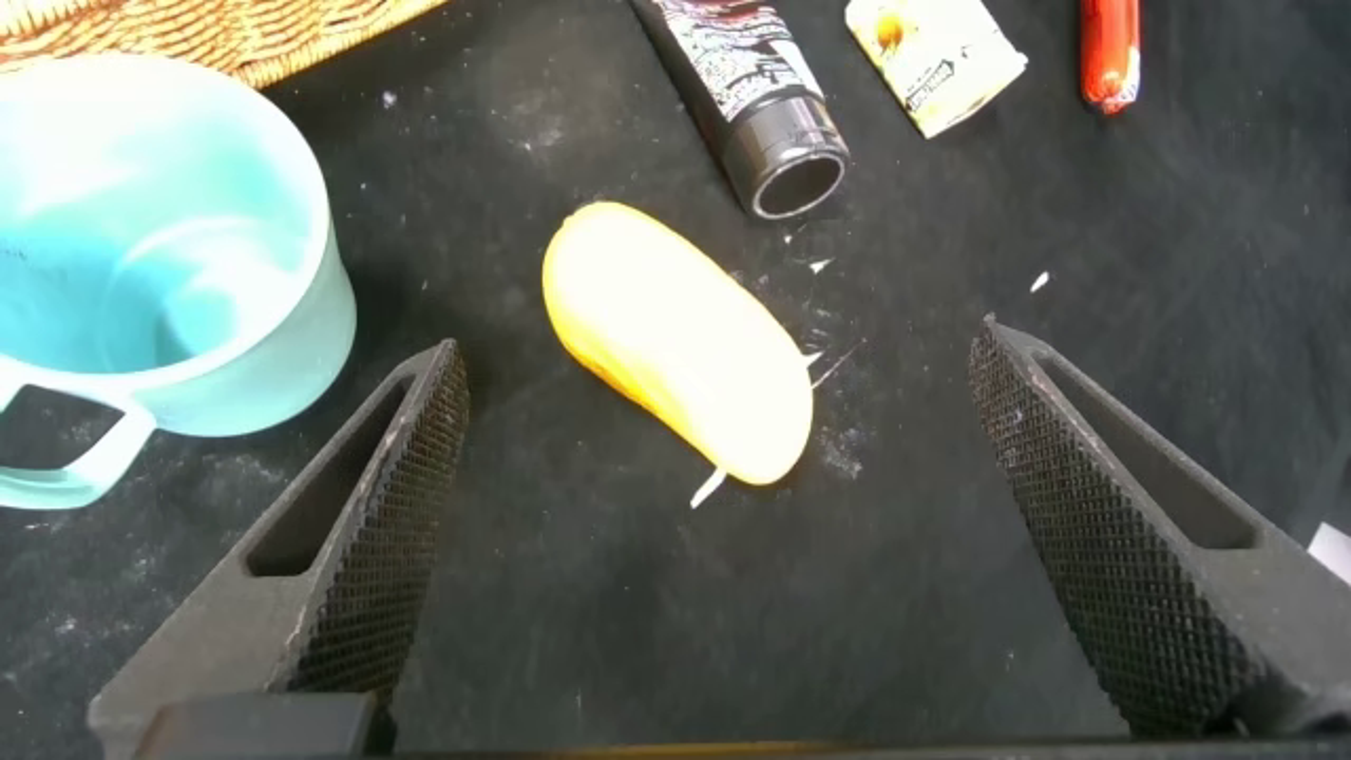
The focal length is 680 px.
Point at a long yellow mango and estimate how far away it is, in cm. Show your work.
Pixel: (659, 324)
Opposite edges: (553, 241), (808, 432)
Size in the image = √((808 − 553)² + (432 − 241)²) = 319 px
Real size ≈ 11.5 cm
Distance from the camera = focal length × real size ÷ size in the image = 680 × 11.5 ÷ 319 = 24.5 cm
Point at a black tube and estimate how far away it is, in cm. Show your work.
Pixel: (725, 43)
Opposite edges: (695, 118), (803, 59)
Size in the image = √((803 − 695)² + (118 − 59)²) = 123 px
Real size ≈ 5.1 cm
Distance from the camera = focal length × real size ÷ size in the image = 680 × 5.1 ÷ 123 = 28.2 cm
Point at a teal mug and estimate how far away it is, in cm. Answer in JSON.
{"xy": [180, 307], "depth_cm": 22.9}
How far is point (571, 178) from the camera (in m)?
0.286
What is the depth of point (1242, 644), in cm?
6.6
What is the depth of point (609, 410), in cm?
26.6
